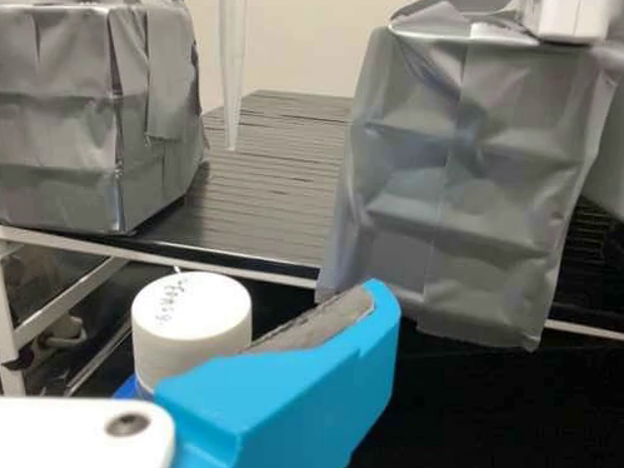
Question: How far from the camera would you say the spot at (293, 175) is (inches)? No need to be exact.
Answer: 16 in

Question: How far from the camera would you say the spot at (477, 115) is (inches)? No need to be exact.
Answer: 8 in

Question: How far from the camera would you say the spot at (86, 199) is (inches)? No need to be exact.
Answer: 11 in

Question: How far from the camera would you say the spot at (444, 379) is (inches)? No need to be exact.
Answer: 17 in

Question: How far from the camera would you say the spot at (94, 309) is (inches)? No need to be exact.
Answer: 19 in

Question: How far from the camera would you say the spot at (417, 234) is (inches)? No need to be exact.
Answer: 9 in

Question: Please tell me the depth of the spot at (608, 128) as seen from the camera. [inches] No need to be exact.
Answer: 9 in

